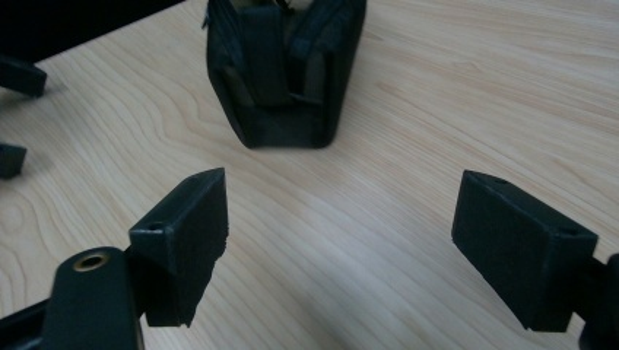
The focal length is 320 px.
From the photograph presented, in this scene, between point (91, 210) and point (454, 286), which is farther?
point (91, 210)

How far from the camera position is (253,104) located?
0.166 meters

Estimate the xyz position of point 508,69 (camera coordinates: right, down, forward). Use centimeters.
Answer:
(14.4, -7.6, 22.7)

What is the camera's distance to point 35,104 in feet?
0.828

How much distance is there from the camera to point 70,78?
10.82 inches

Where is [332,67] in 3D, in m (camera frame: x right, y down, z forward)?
(0.011, -0.051, 0.152)

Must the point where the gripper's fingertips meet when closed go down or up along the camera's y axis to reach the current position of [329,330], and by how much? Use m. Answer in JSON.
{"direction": "down", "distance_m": 0.056}

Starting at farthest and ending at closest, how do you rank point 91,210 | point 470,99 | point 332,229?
point 470,99 → point 91,210 → point 332,229

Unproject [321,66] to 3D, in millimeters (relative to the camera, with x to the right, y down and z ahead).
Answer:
(6, -51, 150)

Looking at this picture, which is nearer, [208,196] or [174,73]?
[208,196]

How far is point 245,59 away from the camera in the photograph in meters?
0.144

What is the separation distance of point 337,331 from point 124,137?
186mm

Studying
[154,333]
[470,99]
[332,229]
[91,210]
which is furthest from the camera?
[470,99]

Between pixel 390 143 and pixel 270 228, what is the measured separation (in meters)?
0.087

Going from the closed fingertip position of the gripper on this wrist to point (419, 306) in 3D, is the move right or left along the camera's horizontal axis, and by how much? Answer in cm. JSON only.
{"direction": "right", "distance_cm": 3.7}

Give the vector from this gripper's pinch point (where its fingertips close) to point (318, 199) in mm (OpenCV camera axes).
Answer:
(-4, 6, 56)

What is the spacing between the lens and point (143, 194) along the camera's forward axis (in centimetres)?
18.1

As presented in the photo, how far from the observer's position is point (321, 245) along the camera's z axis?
5.94 inches

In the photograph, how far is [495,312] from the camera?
0.411 ft

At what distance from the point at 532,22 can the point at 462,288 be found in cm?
25.5

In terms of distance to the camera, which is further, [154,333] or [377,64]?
[377,64]

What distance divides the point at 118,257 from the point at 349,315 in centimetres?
9.6

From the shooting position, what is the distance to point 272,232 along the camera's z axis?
0.518 ft

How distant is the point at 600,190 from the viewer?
157 millimetres

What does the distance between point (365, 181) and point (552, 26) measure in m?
0.229

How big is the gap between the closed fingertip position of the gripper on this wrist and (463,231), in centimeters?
4.3

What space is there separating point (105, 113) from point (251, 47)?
0.525ft
